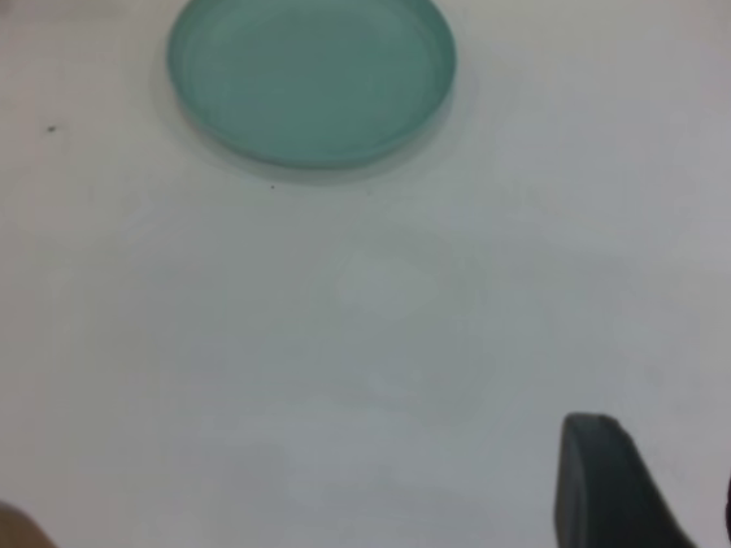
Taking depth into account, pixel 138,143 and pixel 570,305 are 31 centimeters apart.
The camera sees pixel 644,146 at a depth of 56 centimeters.
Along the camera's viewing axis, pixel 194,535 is 41 centimeters out.
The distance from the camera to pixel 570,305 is 49 centimeters.
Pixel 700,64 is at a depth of 61 centimeters.
